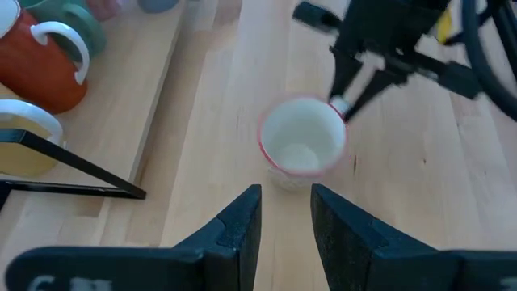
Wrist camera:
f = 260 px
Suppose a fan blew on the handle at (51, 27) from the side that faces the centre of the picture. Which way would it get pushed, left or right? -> Left
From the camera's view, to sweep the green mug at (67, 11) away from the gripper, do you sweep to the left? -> Yes
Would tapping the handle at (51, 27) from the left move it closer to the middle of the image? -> Yes
